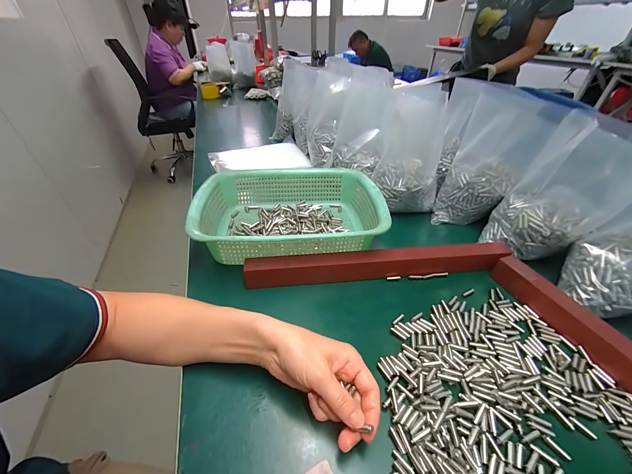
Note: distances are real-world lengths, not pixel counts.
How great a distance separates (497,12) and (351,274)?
1.294m

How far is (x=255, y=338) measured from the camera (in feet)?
0.848

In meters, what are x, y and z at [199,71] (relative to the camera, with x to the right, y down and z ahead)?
(-0.903, -1.287, 2.075)

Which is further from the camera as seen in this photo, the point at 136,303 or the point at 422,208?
the point at 422,208

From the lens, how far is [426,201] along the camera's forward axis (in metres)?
0.536

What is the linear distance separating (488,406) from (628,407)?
0.140 metres

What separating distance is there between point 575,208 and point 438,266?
21.9 centimetres

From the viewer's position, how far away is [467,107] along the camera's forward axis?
50.2 cm

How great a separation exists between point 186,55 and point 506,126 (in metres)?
2.348

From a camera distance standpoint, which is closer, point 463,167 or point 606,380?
point 606,380

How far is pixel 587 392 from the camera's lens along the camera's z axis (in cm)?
27.5

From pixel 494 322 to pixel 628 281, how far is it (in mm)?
155

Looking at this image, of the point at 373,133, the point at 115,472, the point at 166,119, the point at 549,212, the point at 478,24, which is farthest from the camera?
the point at 166,119

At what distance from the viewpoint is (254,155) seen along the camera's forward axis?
0.769m

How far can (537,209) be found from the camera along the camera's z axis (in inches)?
15.85

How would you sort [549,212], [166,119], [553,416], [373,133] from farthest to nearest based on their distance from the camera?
[166,119] > [373,133] > [549,212] > [553,416]

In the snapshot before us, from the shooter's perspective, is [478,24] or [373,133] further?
[478,24]

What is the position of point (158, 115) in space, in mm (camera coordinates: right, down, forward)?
(-1210, -937, 2052)

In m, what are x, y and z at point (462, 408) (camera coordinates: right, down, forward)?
(0.144, 0.168, 0.261)

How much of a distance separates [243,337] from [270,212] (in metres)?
0.304

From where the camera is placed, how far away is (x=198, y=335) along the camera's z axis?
0.891 ft

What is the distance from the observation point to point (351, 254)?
0.396 m

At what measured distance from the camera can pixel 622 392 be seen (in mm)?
275
